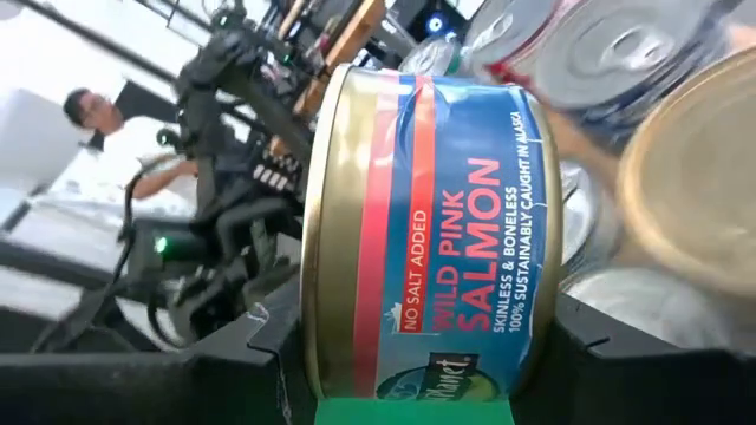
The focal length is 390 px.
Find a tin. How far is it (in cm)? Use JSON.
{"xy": [431, 246], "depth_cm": 6.9}
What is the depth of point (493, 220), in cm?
7.0
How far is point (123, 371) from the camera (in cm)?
3.4
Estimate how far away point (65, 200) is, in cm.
274.1
